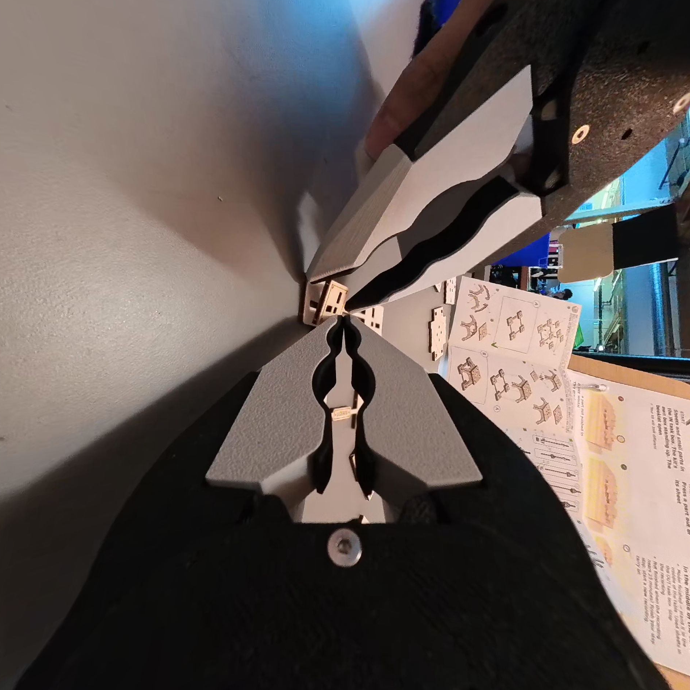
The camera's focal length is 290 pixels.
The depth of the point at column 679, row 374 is 0.612 metres.
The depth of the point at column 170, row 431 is 0.094 metres.
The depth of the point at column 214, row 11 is 0.099 metres.
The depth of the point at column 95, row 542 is 0.079 metres.
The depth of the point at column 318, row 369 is 0.097 metres.
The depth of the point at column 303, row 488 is 0.072 metres.
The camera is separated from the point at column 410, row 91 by 0.115 metres.
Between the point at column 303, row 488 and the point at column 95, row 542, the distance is 0.060 metres.
